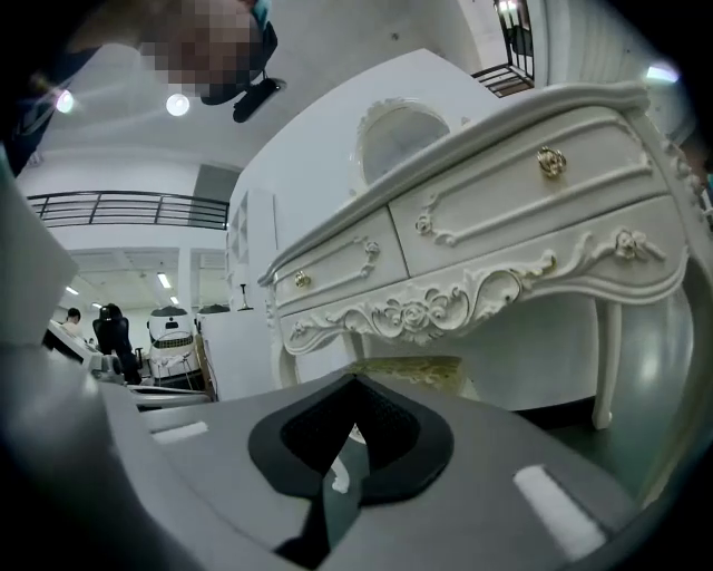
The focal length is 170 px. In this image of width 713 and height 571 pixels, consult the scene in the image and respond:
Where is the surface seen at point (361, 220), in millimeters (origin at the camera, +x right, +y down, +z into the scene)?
(14, -112, 282)

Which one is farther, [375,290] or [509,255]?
[375,290]

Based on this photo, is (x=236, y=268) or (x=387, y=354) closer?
(x=387, y=354)

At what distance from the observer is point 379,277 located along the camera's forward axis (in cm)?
25.7

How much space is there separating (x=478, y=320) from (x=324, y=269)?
0.886ft

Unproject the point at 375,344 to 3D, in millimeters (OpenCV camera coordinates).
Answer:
(98, 258, 714)

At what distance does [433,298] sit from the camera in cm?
19.9

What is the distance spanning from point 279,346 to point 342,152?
104.5cm

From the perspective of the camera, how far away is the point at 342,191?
2.770 ft

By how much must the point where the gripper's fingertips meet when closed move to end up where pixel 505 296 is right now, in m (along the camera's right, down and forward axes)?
(0.171, -0.041, 0.041)

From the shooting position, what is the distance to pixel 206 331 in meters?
0.847

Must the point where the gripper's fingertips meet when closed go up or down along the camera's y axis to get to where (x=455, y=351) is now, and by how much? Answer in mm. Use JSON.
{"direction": "down", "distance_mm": 178}

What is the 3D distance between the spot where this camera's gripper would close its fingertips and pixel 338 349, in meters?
0.867

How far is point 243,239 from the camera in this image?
1335 mm

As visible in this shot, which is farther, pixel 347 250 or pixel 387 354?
pixel 387 354

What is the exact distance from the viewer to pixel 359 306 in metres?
0.278

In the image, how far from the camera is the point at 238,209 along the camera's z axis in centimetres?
146.0

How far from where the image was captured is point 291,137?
1.285 meters

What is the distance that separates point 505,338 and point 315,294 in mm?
576

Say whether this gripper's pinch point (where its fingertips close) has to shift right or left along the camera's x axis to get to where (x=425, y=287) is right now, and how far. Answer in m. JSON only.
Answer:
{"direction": "right", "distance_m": 0.100}

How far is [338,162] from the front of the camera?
0.867 metres

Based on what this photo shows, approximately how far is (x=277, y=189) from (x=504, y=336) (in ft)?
5.972

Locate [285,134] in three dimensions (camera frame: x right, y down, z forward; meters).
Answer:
(-0.722, -1.605, 1.379)

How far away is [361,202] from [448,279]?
0.185 metres

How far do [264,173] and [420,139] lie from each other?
182.0 cm

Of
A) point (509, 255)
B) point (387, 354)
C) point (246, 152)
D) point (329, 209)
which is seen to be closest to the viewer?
point (509, 255)

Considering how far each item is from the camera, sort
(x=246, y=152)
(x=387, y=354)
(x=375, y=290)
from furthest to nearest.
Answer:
(x=246, y=152), (x=387, y=354), (x=375, y=290)
